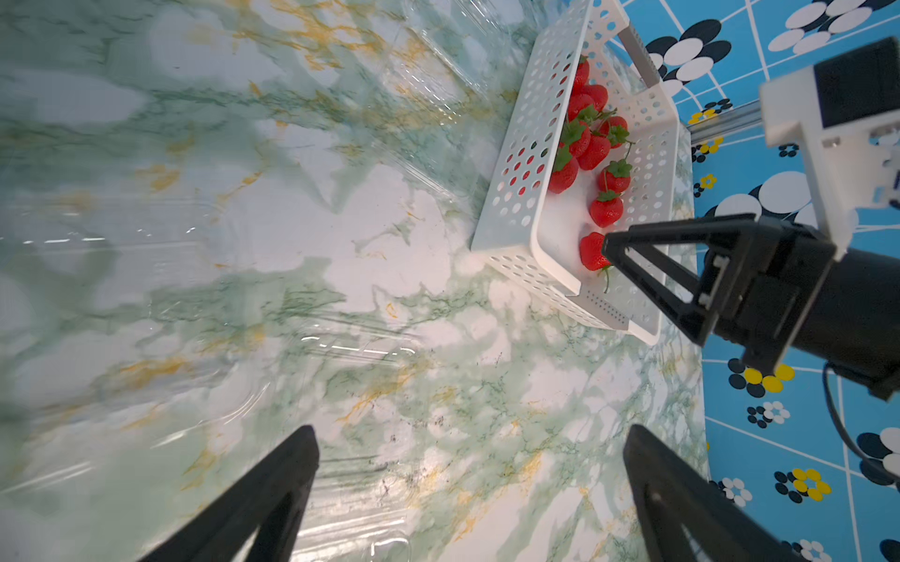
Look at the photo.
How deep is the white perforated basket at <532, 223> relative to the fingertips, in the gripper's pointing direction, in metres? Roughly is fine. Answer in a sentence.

For the fingertips to be even with the white perforated basket at <532, 223>, the arm must advance 0.15 metres.

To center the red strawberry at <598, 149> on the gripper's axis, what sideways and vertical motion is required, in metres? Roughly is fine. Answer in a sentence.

To line the gripper up with the red strawberry at <598, 149> in its own frame, it should move 0.16 metres to the right and 0.03 metres up.

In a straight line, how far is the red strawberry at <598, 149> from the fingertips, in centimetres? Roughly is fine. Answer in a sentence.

The distance from the fingertips to the red strawberry at <598, 149> is 37 centimetres.

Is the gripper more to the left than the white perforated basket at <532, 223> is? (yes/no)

yes

